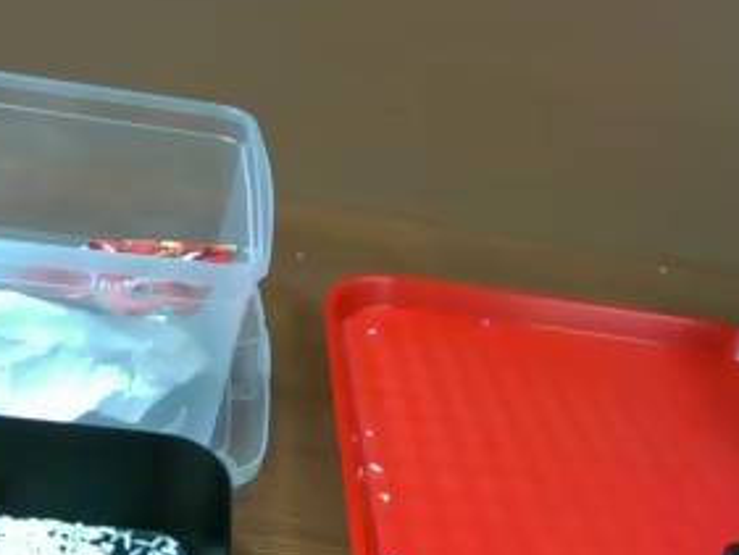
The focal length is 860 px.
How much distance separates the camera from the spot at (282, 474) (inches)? 14.5 in
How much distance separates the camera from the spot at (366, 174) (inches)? 24.8 in
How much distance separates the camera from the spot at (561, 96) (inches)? 24.2 in
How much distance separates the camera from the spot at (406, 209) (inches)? 25.4 in
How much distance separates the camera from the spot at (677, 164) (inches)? 25.5 in
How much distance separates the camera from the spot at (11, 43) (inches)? 22.0 in
